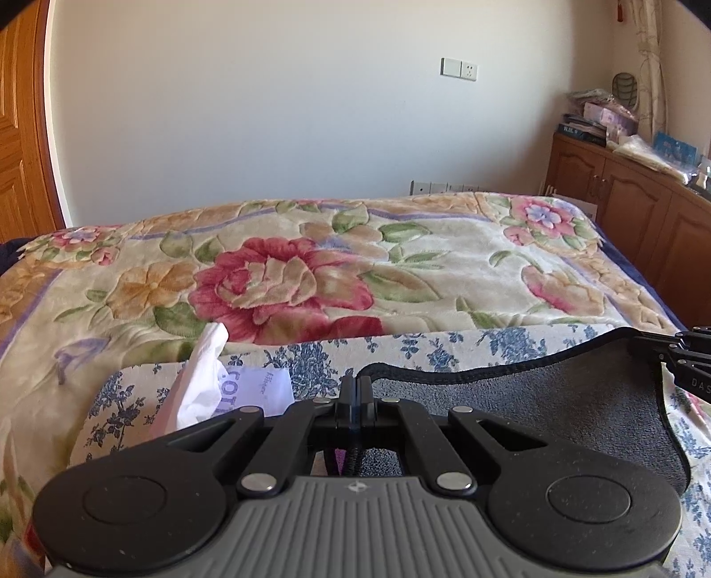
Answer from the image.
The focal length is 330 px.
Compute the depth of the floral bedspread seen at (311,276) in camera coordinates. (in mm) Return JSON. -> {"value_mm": 462}
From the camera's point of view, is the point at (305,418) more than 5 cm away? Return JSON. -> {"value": true}
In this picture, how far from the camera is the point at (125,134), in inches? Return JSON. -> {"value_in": 39.4}
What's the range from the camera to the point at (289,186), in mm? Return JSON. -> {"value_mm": 1308}
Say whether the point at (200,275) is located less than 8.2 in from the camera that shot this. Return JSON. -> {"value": false}
